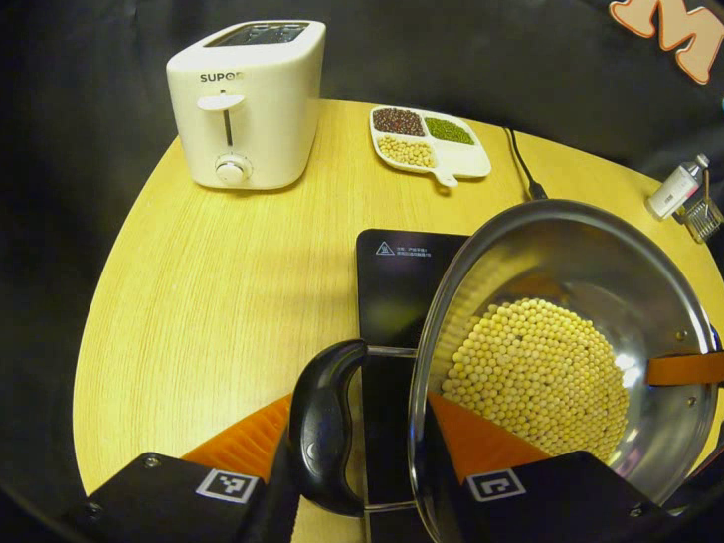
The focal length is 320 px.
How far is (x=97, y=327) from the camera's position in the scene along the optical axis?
19.3 centimetres

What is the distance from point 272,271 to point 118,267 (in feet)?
0.487

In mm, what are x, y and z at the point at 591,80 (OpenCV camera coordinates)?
(377, -353, 323)

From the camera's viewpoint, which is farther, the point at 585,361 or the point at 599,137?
the point at 599,137

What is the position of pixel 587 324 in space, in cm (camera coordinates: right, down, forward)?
(18.1, 5.1, 20.6)

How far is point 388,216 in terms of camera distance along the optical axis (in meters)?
0.307

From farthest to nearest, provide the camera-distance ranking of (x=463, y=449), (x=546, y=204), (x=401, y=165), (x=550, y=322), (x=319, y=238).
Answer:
(x=401, y=165), (x=319, y=238), (x=550, y=322), (x=546, y=204), (x=463, y=449)

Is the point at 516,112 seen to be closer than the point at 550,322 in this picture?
No

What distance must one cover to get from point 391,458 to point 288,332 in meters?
0.125

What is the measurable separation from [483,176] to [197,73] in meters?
0.331

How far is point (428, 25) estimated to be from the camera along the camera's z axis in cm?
28.7

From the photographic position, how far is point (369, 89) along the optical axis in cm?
39.6

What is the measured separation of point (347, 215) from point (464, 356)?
0.609 feet

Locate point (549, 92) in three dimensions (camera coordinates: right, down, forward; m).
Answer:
(0.303, -0.324, 0.368)

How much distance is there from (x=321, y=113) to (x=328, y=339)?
0.346 meters

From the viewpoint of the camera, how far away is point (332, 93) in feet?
1.326

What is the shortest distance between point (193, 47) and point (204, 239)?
0.669 ft

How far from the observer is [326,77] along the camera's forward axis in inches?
14.78

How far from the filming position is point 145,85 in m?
0.330

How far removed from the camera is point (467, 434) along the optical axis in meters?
0.094

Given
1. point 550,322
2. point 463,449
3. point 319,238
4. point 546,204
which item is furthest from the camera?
point 319,238

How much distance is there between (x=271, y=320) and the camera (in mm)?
231

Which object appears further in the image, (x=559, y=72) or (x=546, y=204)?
(x=559, y=72)
